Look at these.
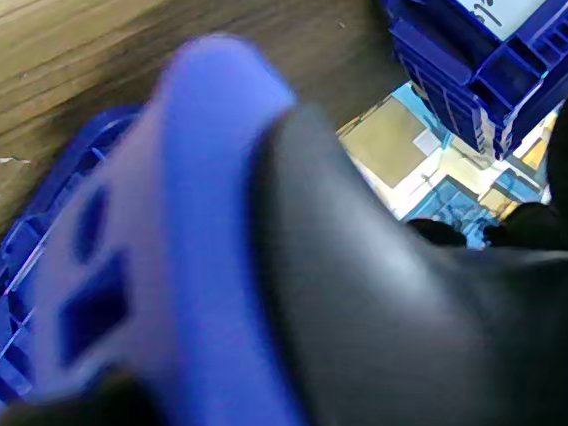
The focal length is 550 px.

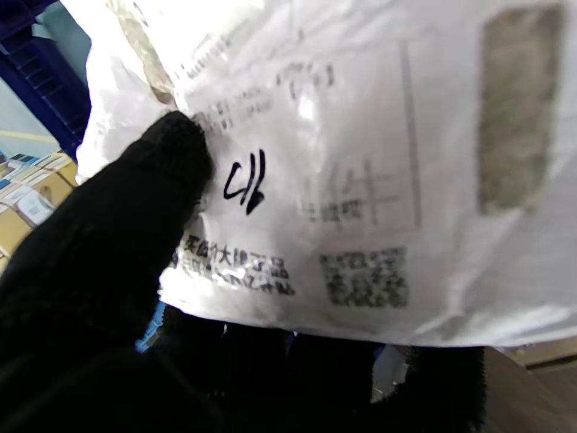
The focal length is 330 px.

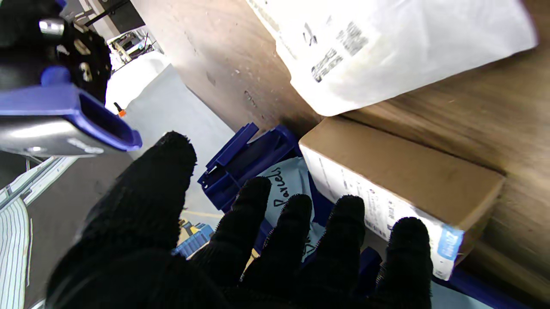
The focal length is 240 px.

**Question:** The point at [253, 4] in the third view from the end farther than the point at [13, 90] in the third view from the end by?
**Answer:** 2.5 inches.

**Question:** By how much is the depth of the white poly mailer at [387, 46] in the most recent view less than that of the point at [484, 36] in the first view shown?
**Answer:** 10.4 inches.

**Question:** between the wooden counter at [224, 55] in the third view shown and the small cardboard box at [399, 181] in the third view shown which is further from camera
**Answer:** The wooden counter.

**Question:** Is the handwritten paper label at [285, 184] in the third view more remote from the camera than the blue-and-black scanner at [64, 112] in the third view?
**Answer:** Yes.

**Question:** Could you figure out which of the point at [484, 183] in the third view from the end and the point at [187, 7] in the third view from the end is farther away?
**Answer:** The point at [484, 183] in the third view from the end.

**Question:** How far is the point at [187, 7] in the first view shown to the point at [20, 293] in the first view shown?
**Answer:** 6.7 inches.

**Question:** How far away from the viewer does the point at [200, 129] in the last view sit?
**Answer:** 33.5 inches.

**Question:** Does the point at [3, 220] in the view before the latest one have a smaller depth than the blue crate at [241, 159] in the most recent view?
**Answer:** No.

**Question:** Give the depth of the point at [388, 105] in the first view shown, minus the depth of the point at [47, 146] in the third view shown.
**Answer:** 21.8 inches.

